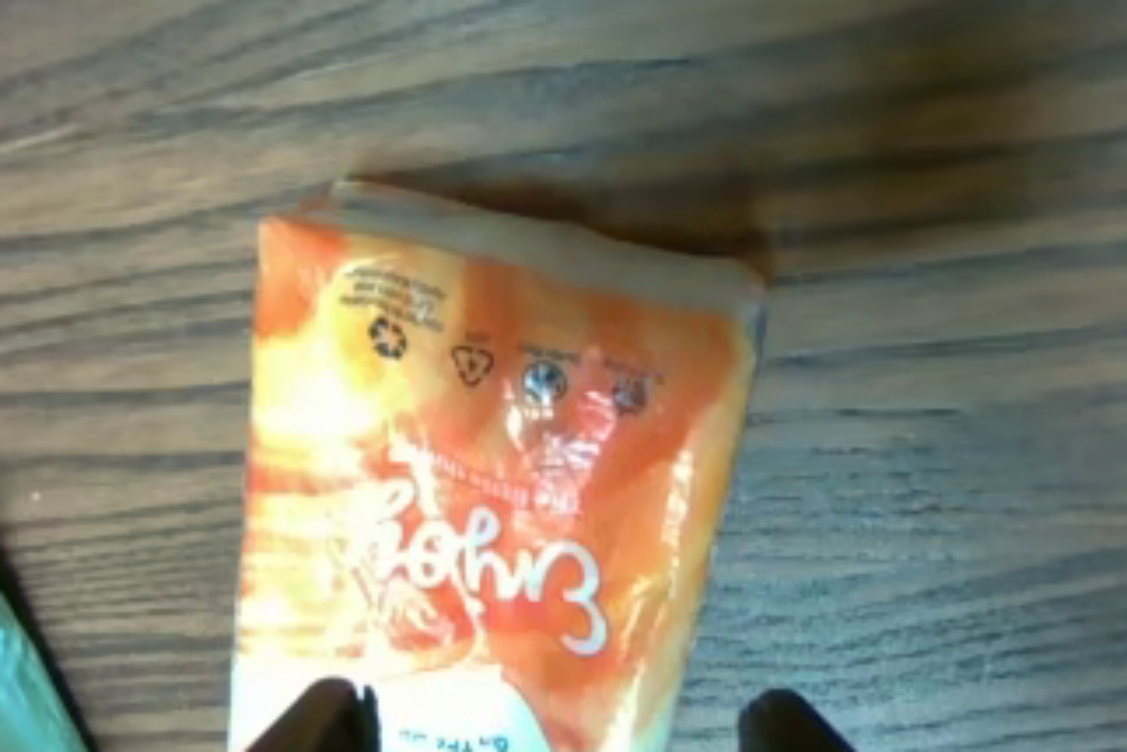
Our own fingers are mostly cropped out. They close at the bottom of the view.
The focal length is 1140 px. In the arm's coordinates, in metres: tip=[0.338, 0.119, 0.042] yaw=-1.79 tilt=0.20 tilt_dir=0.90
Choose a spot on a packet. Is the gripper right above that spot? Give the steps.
Packet: pixel (502, 358)
Where the gripper would land: (607, 598)
Offset right in the picture ≈ -0.011 m
Offset up in the picture ≈ 0.025 m
Picture right, in the arm's axes = (cos(yaw), sin(yaw)) = (cos(-1.79), sin(-1.79)) = (-0.217, -0.976)
Picture up, in the arm's axes = (-sin(yaw), cos(yaw)) = (0.976, -0.217)
Move = offset right × picture right + offset up × picture up = -0.011 × (-0.217, -0.976) + 0.025 × (0.976, -0.217) = (0.027, 0.005) m
New position = tip + move = (0.338, 0.119) + (0.027, 0.005) = (0.365, 0.124) m
Length of the move = √(0.027² + 0.005²) = 0.027 m
Lined up (within 0.02 m)? 0.027 ≥ 0.02, so no
